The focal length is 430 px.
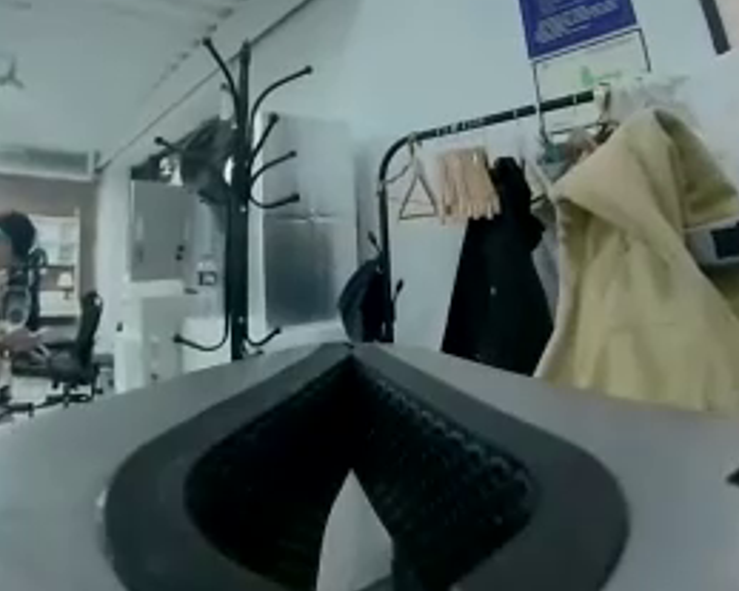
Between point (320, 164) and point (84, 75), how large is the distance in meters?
2.70

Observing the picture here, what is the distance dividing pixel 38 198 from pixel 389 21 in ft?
15.75

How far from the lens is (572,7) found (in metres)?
0.88

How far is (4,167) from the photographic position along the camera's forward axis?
3678 mm

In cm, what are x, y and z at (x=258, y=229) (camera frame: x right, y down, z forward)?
(-32.8, -18.3, 124.7)

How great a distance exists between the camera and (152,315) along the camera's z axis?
1485 mm

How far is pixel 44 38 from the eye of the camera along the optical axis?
2.00 metres

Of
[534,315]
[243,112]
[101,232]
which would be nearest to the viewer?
[534,315]

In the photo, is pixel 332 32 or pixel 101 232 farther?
pixel 101 232

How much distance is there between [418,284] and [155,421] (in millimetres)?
1348

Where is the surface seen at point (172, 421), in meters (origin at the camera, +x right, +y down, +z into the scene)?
(-0.036, 0.025, 0.081)

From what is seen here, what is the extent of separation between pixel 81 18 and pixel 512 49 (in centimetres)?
248.3

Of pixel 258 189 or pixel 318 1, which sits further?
pixel 318 1

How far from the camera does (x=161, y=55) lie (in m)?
2.51

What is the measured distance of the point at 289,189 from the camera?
1282 millimetres

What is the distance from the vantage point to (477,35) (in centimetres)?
109.5

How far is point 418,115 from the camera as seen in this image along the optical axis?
131.7 centimetres

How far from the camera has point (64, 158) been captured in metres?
4.19

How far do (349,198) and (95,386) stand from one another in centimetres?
366.3

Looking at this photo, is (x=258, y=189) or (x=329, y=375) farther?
(x=258, y=189)

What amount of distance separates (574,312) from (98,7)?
2.71 m

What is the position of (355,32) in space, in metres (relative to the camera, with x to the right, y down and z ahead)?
(-0.046, -1.028, 1.485)

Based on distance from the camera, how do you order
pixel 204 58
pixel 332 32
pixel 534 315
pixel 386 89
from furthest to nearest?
pixel 204 58
pixel 332 32
pixel 386 89
pixel 534 315
